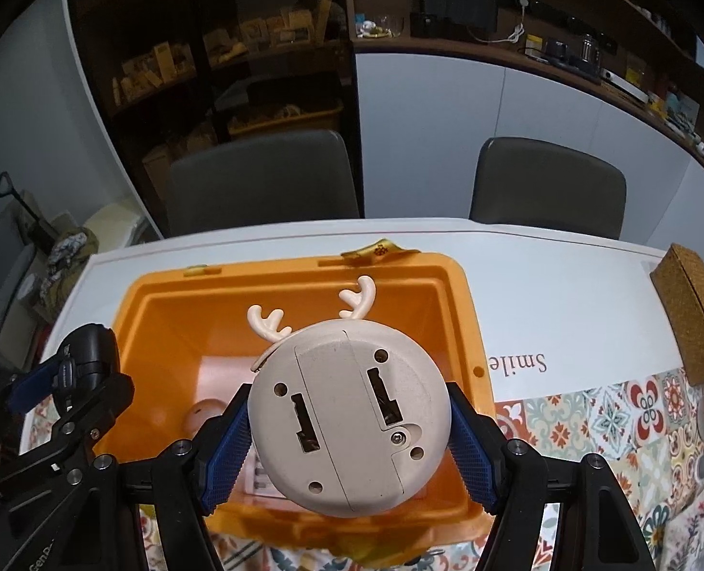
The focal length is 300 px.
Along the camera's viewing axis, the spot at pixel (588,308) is 34.1 cm out.
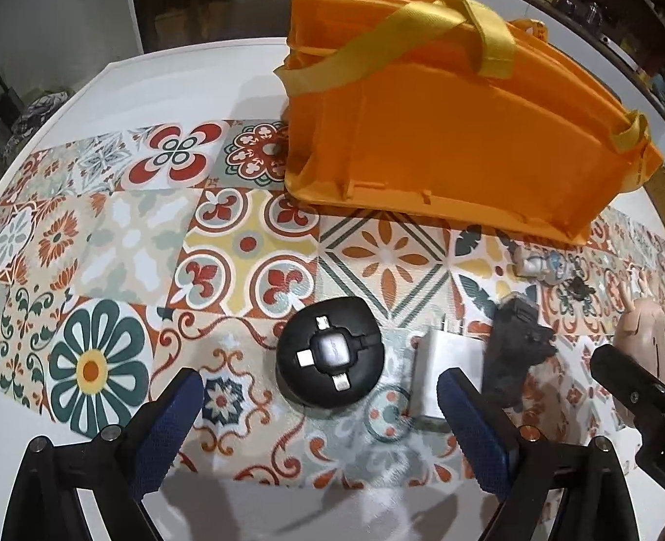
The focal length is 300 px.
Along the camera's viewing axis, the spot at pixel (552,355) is 13.2 cm out.
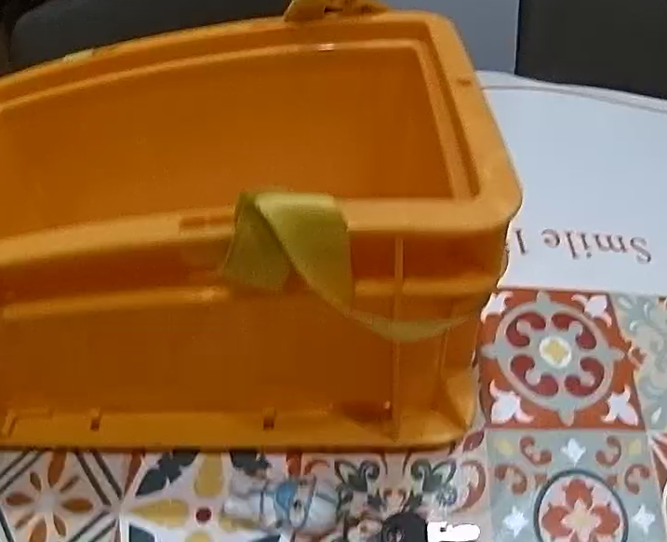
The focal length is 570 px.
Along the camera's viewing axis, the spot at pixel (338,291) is 17.5 cm out.
